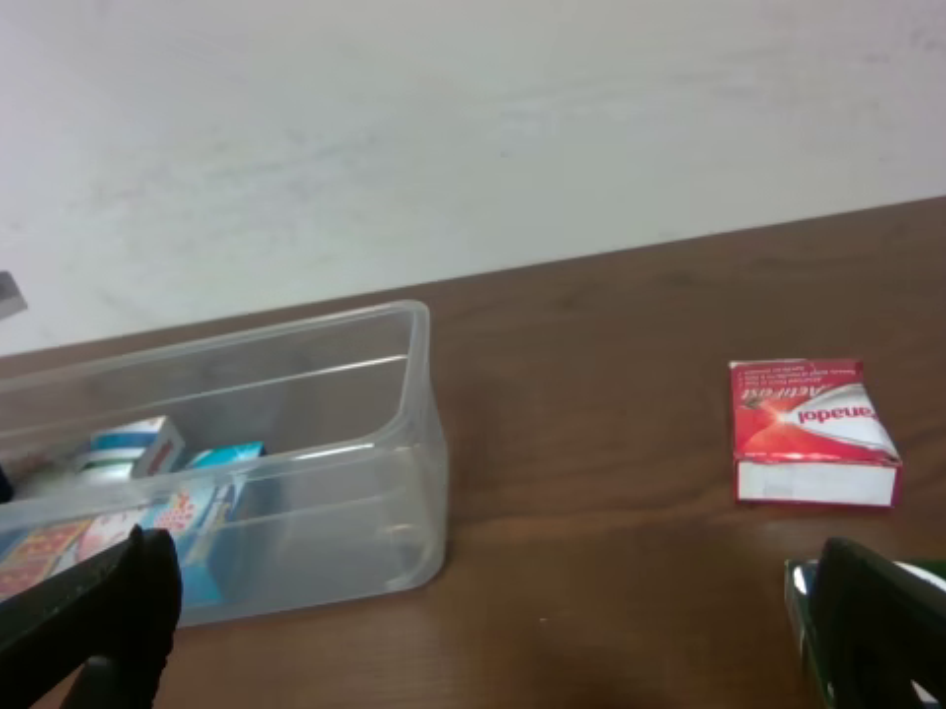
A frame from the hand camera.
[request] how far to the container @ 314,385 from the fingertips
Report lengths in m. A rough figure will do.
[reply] 0.30 metres
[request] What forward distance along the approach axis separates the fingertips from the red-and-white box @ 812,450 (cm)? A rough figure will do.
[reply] 18 centimetres
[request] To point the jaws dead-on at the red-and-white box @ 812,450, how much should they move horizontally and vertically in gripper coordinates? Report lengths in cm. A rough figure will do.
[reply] right 15 centimetres and down 9 centimetres
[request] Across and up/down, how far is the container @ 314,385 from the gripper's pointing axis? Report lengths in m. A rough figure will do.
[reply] left 0.11 metres and down 0.10 metres
